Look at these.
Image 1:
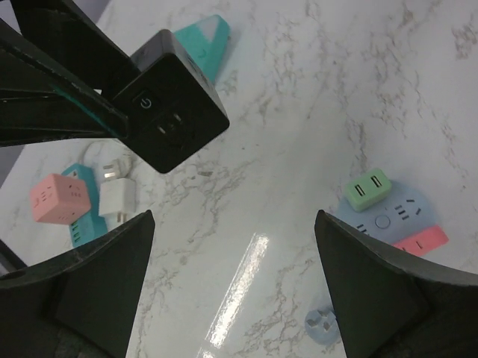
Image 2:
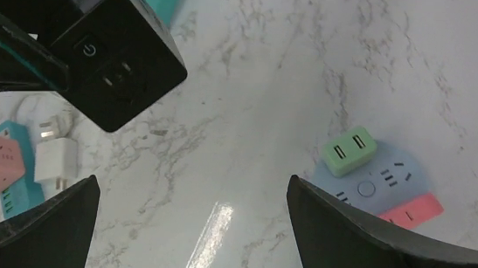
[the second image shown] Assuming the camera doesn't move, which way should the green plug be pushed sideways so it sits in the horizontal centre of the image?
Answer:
left
